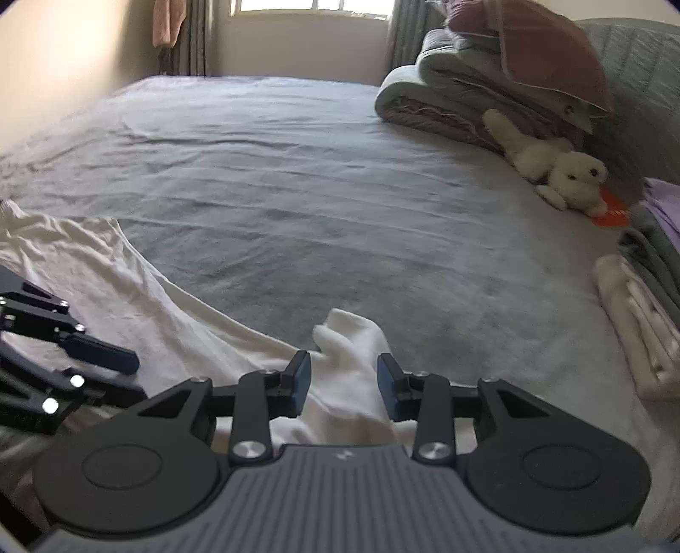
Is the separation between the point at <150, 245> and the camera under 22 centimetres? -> nope
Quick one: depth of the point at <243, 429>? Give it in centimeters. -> 6.2 centimetres
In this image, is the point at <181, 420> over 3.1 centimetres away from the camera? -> yep
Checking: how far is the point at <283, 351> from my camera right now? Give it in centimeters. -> 21.5 centimetres
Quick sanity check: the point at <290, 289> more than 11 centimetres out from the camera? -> yep
